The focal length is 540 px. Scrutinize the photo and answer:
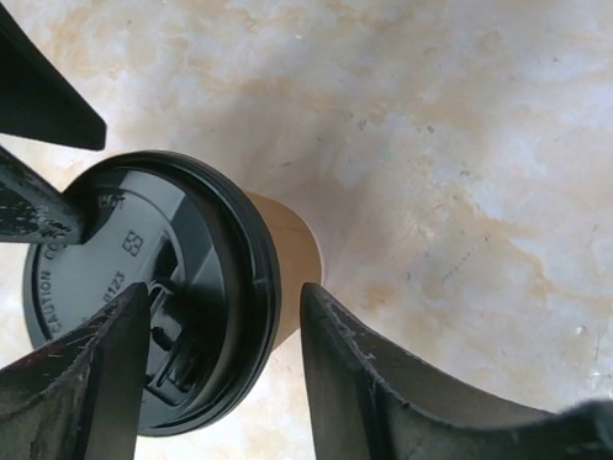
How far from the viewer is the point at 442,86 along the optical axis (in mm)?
221

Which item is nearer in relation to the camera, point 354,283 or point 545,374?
point 545,374

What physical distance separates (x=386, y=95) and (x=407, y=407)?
17.9 cm

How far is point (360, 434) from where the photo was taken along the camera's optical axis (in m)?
0.081

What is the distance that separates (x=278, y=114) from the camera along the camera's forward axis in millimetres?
247

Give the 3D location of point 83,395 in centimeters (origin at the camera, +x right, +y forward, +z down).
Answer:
(-3.3, 7.6, 2.5)

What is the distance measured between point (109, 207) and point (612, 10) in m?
0.187

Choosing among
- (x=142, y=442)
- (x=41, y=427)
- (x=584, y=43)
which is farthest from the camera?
(x=142, y=442)

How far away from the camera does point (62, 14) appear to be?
295 mm

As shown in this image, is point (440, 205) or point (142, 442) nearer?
point (440, 205)

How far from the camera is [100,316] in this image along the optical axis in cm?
11.1

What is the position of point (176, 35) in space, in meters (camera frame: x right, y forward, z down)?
(-0.067, 0.266, -0.100)

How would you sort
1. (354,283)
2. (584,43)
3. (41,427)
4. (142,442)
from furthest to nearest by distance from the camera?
(142,442), (354,283), (584,43), (41,427)

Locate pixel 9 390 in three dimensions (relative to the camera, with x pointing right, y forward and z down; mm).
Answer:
(-43, 72, 23)

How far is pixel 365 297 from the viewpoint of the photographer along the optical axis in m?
0.234

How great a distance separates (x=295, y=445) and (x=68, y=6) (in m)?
0.269

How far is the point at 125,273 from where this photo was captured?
15.7cm

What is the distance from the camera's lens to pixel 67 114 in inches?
6.97

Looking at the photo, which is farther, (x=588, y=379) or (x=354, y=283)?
(x=354, y=283)

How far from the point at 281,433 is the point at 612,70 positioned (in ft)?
0.651

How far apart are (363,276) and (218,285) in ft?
0.339

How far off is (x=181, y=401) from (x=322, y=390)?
0.050 metres

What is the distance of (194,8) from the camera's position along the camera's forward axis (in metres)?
0.262
